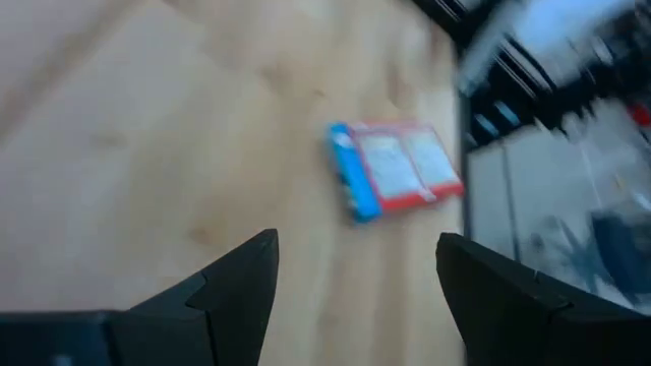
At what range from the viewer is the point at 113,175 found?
0.17m

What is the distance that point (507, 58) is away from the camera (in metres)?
0.52

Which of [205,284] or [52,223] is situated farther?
[52,223]

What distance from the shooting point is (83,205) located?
6.03 inches

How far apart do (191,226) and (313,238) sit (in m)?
0.08

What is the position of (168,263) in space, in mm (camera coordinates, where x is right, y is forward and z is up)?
(-80, 164, -39)

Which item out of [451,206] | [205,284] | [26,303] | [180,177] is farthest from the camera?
[451,206]

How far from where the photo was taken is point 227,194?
19.6 cm

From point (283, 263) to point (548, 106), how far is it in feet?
1.89

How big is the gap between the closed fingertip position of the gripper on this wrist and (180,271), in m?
0.10

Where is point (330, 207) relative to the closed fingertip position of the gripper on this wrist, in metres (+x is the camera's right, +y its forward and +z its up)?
(-0.009, 0.129, 0.004)

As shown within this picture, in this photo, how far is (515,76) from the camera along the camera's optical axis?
20.93 inches

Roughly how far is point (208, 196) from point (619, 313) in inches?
7.06

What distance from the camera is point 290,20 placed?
296mm

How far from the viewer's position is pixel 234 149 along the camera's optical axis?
211 mm

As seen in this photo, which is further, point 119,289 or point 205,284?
point 119,289

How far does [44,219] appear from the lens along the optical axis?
143 mm

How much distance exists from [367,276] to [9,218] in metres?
0.20

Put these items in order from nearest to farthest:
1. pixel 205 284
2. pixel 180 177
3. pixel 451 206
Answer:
pixel 205 284 < pixel 180 177 < pixel 451 206

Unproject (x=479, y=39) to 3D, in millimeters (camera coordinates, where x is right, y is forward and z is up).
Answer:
(218, 471, 213)

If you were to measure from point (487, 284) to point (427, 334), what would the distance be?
0.19m

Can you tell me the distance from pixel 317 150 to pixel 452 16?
14.41 inches

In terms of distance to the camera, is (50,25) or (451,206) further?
(451,206)

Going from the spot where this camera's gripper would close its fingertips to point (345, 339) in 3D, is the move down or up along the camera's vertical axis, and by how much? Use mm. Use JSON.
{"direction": "down", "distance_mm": 76}

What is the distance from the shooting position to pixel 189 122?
0.657ft

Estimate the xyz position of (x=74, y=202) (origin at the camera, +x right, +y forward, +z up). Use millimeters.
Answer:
(-118, 152, -8)

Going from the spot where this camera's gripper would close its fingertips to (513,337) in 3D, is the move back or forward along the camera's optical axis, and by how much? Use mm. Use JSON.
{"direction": "back", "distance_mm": 40}
